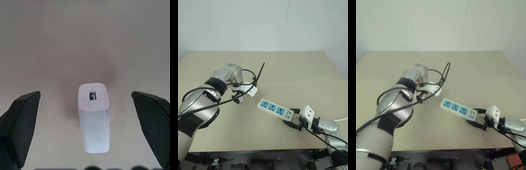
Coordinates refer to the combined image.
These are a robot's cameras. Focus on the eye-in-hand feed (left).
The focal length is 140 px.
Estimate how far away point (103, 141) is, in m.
0.11
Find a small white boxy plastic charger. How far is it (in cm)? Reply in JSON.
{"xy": [93, 120], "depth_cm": 10.4}
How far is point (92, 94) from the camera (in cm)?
10.9
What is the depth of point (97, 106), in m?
0.10
